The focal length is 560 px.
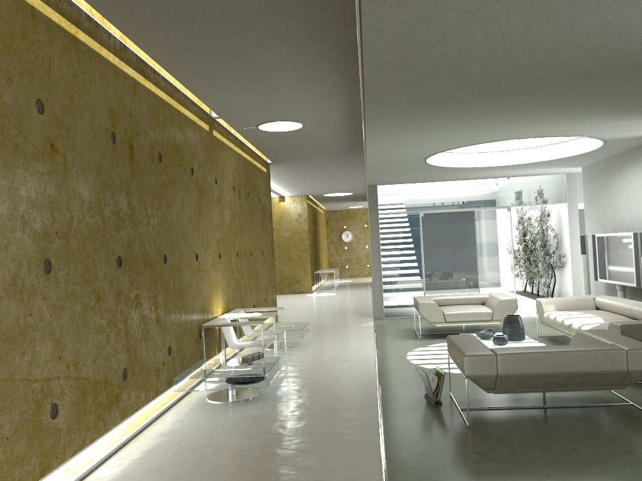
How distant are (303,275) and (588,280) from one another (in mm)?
10435

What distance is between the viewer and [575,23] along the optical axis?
3.23 metres

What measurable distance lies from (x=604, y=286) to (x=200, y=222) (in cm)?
689

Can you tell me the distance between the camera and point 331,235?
2648 cm

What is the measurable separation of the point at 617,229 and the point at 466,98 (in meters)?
5.39

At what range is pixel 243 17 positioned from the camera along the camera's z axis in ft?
14.2

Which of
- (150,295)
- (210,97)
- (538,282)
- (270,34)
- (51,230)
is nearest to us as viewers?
(51,230)

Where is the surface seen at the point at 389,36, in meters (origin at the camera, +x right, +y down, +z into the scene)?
(0.40, -1.21, 3.27)

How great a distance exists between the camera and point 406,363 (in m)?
6.85

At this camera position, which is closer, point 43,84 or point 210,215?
point 43,84

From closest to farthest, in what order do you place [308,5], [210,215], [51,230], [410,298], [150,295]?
[51,230] → [308,5] → [150,295] → [210,215] → [410,298]

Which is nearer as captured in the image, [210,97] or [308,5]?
[308,5]

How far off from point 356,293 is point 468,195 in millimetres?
7193

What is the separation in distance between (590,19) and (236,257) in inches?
240

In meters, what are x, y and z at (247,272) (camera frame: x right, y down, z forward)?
(-1.20, 0.52, 9.05)

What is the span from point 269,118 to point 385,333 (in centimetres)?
404

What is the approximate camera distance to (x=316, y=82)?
613cm

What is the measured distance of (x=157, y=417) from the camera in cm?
511

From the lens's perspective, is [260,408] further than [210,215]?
No

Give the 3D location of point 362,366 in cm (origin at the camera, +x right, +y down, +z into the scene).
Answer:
(51, 155, 680)

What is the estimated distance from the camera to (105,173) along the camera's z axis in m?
4.30

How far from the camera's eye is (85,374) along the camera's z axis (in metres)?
3.84

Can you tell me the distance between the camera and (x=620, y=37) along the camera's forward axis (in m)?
3.51
